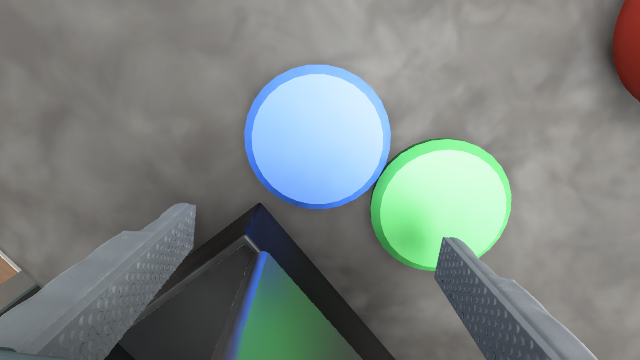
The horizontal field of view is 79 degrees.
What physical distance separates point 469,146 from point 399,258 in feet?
0.27

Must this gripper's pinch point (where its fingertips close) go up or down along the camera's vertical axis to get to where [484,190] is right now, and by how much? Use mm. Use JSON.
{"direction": "up", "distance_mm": 26}

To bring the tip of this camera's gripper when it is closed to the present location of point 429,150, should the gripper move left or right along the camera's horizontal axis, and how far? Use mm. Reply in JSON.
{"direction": "right", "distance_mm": 64}

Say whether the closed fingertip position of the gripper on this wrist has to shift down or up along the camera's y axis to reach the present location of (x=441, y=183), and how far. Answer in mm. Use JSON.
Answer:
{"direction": "up", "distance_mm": 31}

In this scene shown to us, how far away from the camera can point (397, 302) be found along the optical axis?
264 millimetres

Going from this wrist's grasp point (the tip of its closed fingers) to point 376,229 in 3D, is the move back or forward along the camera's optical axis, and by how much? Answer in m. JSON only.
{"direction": "forward", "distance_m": 0.037}

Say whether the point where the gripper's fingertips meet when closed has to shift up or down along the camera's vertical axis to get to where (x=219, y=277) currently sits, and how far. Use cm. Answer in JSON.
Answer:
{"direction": "down", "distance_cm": 3.1}

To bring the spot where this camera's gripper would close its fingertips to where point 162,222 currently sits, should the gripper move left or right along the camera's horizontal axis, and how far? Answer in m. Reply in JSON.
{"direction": "left", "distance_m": 0.067}

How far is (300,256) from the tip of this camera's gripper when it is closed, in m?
0.04

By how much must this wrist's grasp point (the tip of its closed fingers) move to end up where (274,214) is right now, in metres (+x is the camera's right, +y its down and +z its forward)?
(-0.028, -0.011, 0.042)

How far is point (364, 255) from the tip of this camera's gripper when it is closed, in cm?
6.0

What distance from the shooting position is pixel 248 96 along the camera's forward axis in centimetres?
22.7

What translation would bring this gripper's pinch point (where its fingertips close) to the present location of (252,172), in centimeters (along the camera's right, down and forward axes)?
(-4.0, -3.7, 3.4)

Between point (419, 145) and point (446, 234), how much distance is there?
58mm

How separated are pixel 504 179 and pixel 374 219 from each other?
8.0cm

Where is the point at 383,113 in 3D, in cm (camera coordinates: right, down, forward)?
(3.6, -3.8, 22.3)

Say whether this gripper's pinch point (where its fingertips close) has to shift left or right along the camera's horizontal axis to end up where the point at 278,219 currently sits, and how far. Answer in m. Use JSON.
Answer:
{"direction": "left", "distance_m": 0.025}

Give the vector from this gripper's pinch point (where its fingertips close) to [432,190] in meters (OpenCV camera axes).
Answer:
(0.068, -0.026, 0.026)

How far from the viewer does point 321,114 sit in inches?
8.66

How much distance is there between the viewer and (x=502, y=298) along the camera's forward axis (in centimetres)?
14.4
